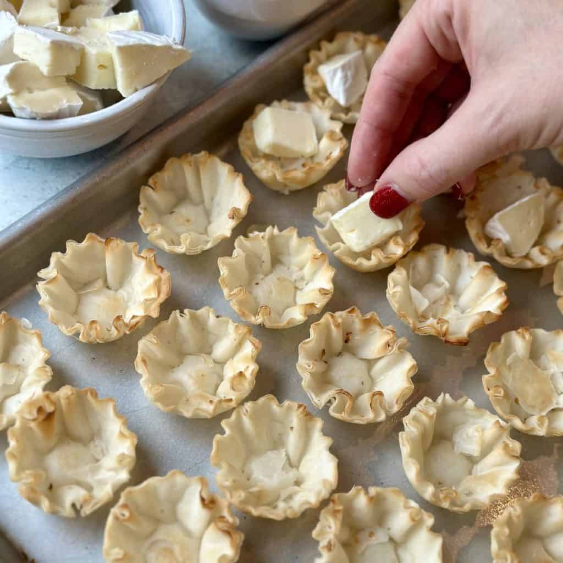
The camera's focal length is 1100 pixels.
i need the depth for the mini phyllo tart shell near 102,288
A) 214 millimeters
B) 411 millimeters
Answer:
B)
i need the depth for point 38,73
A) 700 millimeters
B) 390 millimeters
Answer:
B)
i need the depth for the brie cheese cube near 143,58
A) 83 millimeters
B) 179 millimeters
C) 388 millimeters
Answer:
C)
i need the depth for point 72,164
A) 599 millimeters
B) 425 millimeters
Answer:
B)
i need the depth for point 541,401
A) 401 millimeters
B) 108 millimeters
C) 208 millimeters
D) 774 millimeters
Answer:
A)
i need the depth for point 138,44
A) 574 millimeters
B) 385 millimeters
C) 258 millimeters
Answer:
B)
